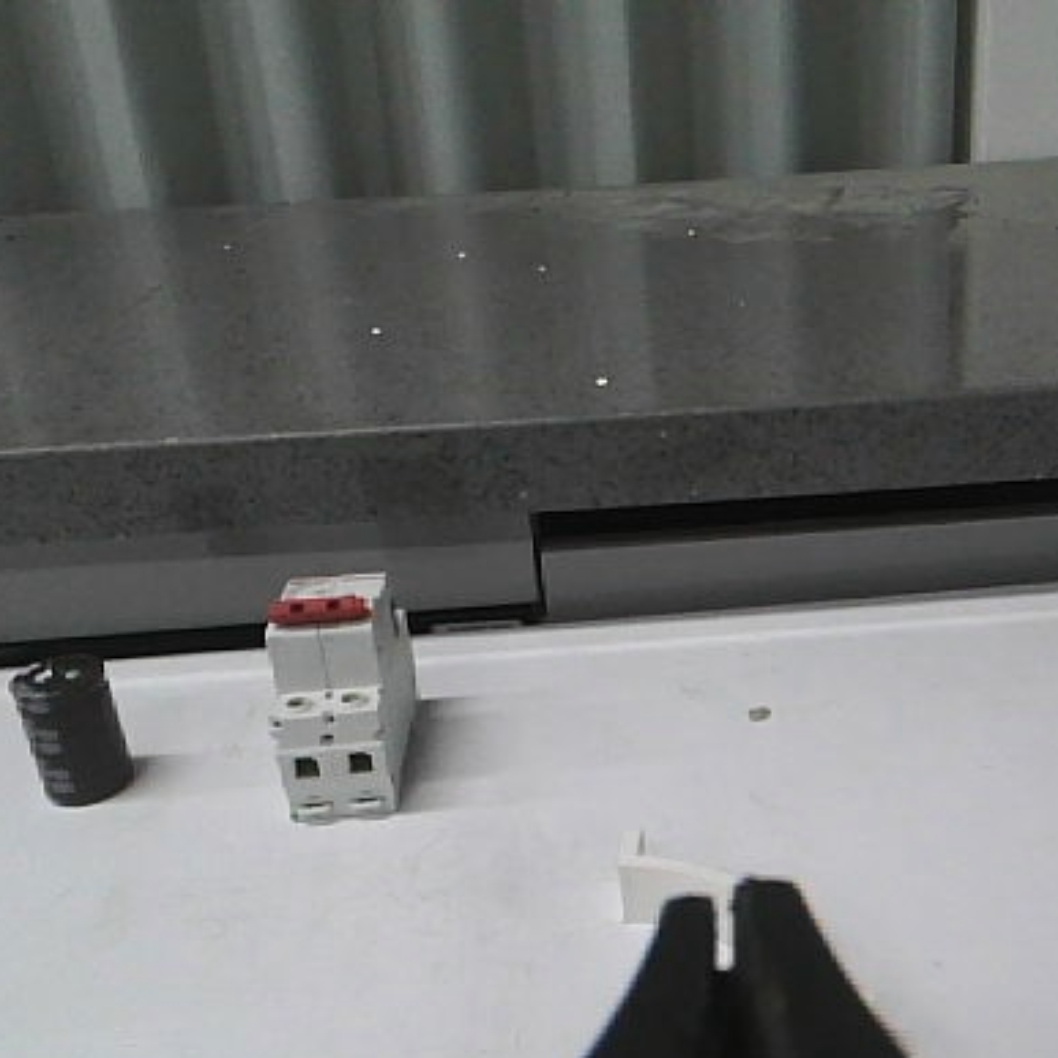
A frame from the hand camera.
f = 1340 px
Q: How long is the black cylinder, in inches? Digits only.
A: 2.0
